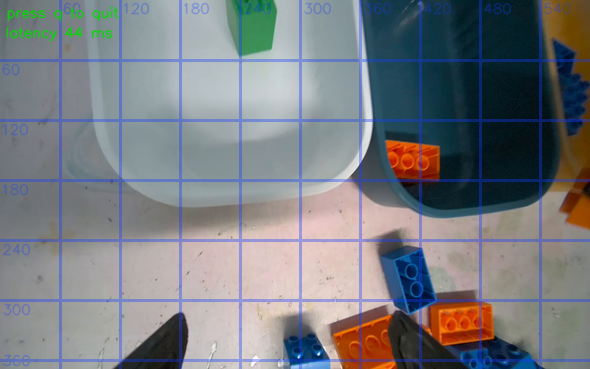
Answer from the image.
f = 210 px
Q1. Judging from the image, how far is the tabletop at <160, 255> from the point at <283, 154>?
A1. Approx. 133 millimetres

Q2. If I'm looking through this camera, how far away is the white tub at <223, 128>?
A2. Approx. 185 millimetres

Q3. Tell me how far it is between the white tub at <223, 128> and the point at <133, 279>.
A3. Approx. 140 millimetres

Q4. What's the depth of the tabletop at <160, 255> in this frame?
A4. Approx. 174 millimetres

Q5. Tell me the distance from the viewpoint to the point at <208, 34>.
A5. Approx. 186 millimetres

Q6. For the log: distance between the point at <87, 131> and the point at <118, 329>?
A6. Approx. 152 millimetres

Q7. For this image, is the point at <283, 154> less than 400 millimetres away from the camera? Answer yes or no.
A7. Yes

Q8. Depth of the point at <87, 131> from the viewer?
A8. Approx. 169 millimetres

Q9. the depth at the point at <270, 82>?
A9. Approx. 194 millimetres

